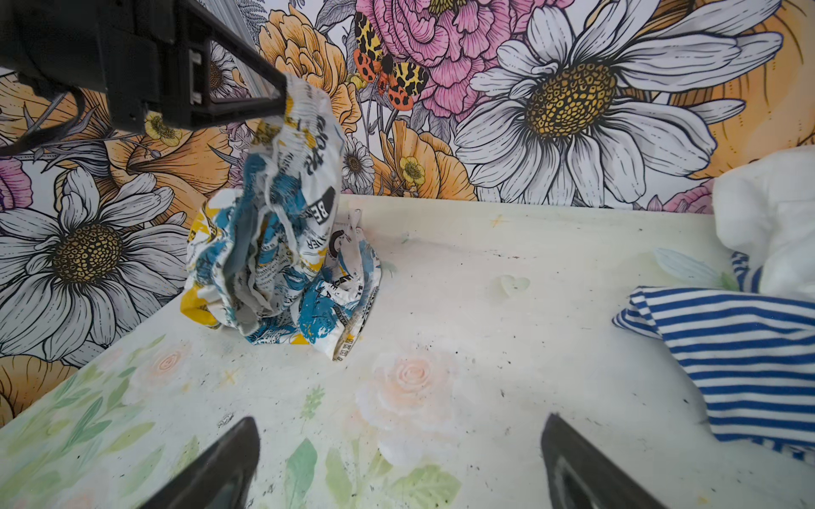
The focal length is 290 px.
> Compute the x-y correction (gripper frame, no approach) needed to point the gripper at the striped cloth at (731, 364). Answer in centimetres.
right: 21.5 centimeters, down: 4.6 centimeters
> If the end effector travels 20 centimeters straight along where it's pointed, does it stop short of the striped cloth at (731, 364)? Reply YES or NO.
NO
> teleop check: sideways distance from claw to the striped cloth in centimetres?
right: 21.5 centimeters
